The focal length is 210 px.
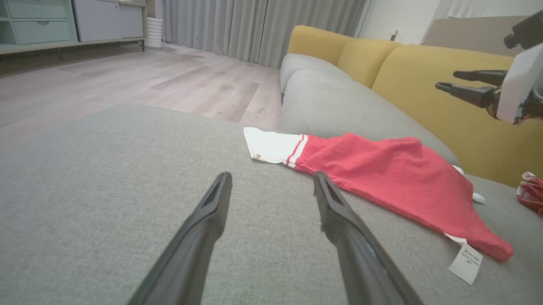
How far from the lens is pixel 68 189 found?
0.203 metres

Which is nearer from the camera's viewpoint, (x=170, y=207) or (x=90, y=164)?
(x=170, y=207)

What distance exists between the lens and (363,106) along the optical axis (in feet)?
2.614

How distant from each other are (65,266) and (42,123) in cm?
118.4

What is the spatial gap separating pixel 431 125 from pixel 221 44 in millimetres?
3360

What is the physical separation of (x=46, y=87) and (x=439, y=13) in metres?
2.649

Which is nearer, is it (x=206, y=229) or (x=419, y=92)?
(x=206, y=229)

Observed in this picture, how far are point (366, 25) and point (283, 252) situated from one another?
134.74 inches

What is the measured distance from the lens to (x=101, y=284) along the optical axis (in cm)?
14.4

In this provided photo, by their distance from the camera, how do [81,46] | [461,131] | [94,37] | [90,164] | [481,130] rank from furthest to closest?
[81,46]
[94,37]
[461,131]
[481,130]
[90,164]

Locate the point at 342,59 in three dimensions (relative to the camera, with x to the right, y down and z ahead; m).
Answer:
(0.815, -1.165, 2.346)

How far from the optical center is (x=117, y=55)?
2071 millimetres

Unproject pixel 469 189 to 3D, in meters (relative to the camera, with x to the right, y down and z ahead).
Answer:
(0.297, 0.042, 0.298)

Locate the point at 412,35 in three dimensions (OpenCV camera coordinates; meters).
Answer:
(1.161, -1.040, 1.653)

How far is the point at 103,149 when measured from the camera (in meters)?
0.269

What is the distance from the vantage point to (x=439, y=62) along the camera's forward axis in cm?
91.9

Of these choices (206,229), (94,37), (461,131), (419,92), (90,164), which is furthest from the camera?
(94,37)

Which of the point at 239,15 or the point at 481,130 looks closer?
the point at 481,130

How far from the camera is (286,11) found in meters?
3.024

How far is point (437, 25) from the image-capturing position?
1406mm

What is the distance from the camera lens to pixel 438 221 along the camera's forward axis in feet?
0.846

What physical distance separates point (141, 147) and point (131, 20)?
264.8cm

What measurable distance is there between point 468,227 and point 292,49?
2.808 m
